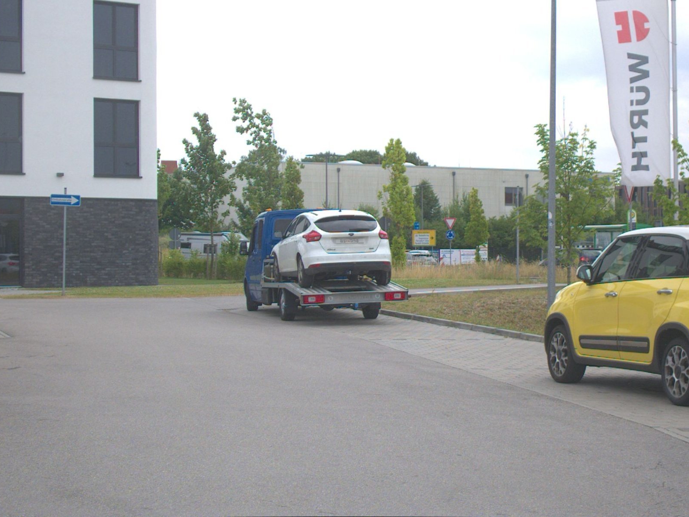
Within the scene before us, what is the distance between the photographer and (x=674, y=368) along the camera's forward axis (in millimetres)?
13780

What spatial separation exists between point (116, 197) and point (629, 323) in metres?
35.3

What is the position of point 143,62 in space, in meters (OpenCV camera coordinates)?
(-6.68, -6.49, 49.06)

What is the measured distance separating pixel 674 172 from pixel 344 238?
710 cm

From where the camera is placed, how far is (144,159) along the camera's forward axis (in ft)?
162

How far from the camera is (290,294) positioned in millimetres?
30654

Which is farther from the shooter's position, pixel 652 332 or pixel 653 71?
pixel 653 71

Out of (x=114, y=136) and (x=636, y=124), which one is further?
(x=114, y=136)

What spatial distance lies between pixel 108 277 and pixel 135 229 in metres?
1.85

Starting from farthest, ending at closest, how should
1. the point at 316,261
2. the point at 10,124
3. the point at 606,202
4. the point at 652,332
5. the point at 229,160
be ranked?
1. the point at 229,160
2. the point at 10,124
3. the point at 606,202
4. the point at 316,261
5. the point at 652,332

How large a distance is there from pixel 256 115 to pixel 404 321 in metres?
25.7

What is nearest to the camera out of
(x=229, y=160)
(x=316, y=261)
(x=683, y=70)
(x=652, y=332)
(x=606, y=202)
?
(x=652, y=332)

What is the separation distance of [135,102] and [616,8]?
22.6 metres

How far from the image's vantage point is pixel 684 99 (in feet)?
97.1

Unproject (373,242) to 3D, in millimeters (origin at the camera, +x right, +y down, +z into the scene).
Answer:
(547, -290, 27745)

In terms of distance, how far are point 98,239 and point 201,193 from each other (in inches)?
428

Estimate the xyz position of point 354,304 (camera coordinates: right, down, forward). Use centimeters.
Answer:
(18, 86, 2763)

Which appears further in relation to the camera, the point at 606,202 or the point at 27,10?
the point at 27,10

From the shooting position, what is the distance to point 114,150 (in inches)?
1920

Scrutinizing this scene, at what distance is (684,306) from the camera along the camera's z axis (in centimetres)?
1353

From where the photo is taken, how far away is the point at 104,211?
158 ft

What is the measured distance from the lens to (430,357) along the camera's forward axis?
19344 mm

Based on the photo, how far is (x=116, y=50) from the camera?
1922 inches
